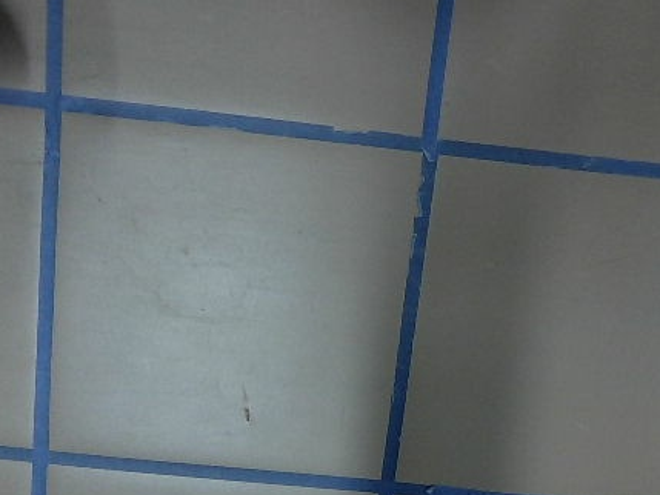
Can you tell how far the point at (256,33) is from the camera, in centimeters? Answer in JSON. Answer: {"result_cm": 45.6}
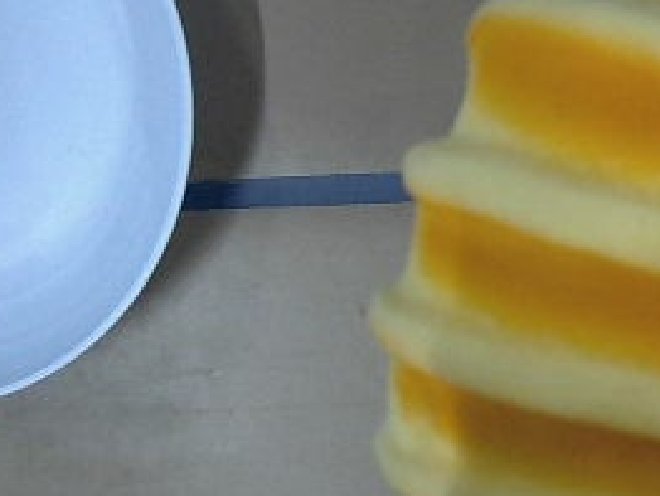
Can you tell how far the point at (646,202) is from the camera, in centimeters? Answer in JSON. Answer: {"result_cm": 13.6}
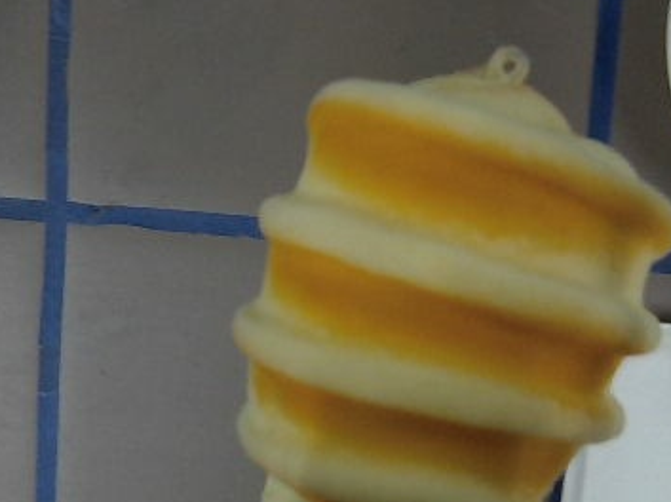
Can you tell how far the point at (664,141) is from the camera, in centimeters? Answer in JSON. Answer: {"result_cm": 38.3}
